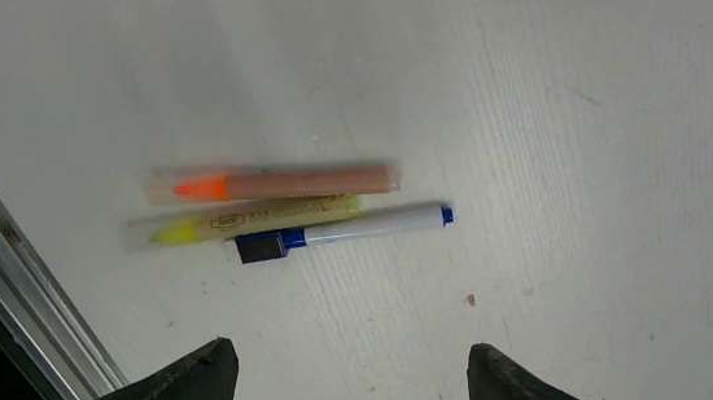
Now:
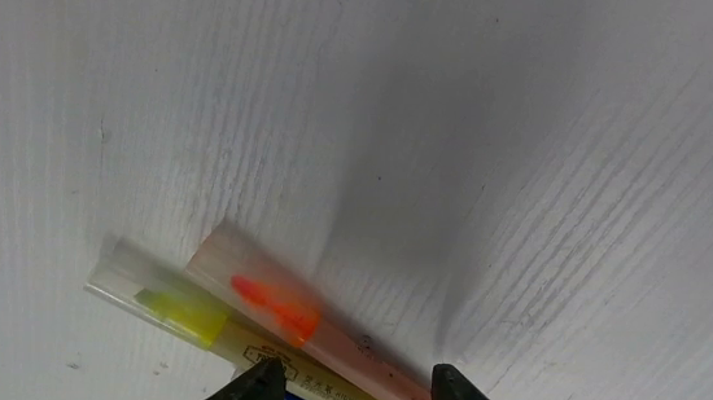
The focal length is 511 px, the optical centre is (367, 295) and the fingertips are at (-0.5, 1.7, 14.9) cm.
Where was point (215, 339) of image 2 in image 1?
[196, 232]
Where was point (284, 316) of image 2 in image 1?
[207, 188]
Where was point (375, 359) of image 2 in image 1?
[274, 176]
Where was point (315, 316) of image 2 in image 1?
[223, 179]
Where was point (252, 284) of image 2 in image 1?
[184, 186]
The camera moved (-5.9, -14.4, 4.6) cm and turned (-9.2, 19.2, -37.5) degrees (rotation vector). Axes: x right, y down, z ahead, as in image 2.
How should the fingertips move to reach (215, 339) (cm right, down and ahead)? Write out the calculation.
Same point in image 1: (196, 232)
Lens distortion: small
With the camera's turn undone = (196, 232) rotated by (9.2, -19.2, 37.5) degrees = (98, -44)
Shift in y = -44 - 339 = -383 px
Pixels from centre = -44 - 295 = -339 px
Depth = (focal length × move down - pixels from centre × move ahead) / shift = (511 × (-14.4) - (-339) × 4.6) / (-383) = (-7358.4 - (-1559.4)) / (-383) = -5799 / (-383) = 15.1 cm
Right of the camera = (x - centre x) × depth / focal length = (215 - 367) × 15.1 / 511 = -4.5 cm
Down from the camera = (y - centre y) × depth / focal length = (339 - 295) × 15.1 / 511 = 1.3 cm
Offset = (right, down, depth) - fingertips = (-4.5, 1.3, 15.1) - (-0.5, 1.7, 14.9) = (-4.0, -0.4, 0.2) cm
Would the fingertips close on that exact spot? maybe
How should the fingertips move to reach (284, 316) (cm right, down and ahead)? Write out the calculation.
Same point in image 1: (207, 188)
Lens distortion: small
With the camera's turn undone = (207, 188) rotated by (9.2, -19.2, 37.5) degrees = (143, -77)
Shift in y = -77 - 316 = -393 px
Pixels from centre = -77 - 295 = -372 px
Depth = (focal length × move down - pixels from centre × move ahead) / shift = (511 × (-14.4) - (-372) × 4.6) / (-393) = (-7358.4 - (-1711.2)) / (-393) = -5647.2 / (-393) = 14.4 cm
Right of the camera = (x - centre x) × depth / focal length = (284 - 367) × 14.4 / 511 = -2.3 cm
Down from the camera = (y - centre y) × depth / focal length = (316 - 295) × 14.4 / 511 = 0.6 cm
Offset = (right, down, depth) - fingertips = (-2.3, 0.6, 14.4) - (-0.5, 1.7, 14.9) = (-1.8, -1.1, -0.5) cm
Would the fingertips close on that exact spot? maybe
